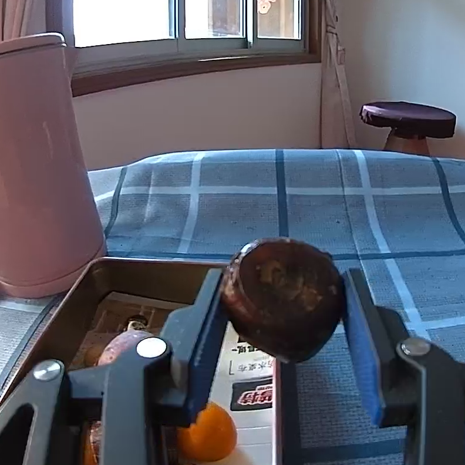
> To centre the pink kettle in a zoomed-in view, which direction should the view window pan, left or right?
Left.
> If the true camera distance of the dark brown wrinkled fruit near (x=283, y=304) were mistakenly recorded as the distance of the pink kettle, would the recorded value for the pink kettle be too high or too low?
Too low.
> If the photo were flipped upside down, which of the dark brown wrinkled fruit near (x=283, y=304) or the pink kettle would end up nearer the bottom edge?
The pink kettle.
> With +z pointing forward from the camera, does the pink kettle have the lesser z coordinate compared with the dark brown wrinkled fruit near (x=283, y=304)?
No.
